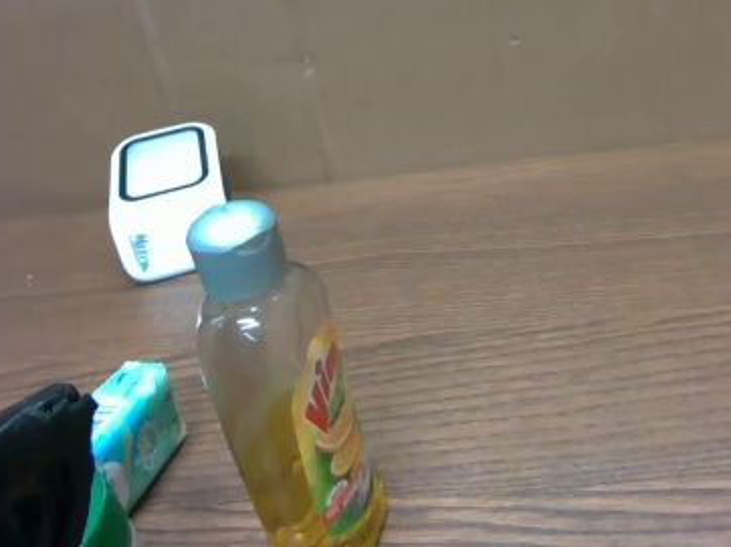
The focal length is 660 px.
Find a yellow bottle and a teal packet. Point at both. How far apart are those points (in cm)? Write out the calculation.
Yellow bottle: pixel (267, 332), depth ≈ 22.8 cm
Teal packet: pixel (136, 434), depth ≈ 32.0 cm
Difference across the image ≈ 11.5 cm
Depth difference = 32.0 − 22.8 = 9.2 cm
Total distance = √(difference across the image² + depth difference²) = √(11.5² + 9.2²) = 14.7 cm
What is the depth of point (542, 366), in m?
0.371
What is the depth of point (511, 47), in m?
0.595
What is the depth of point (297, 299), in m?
0.234
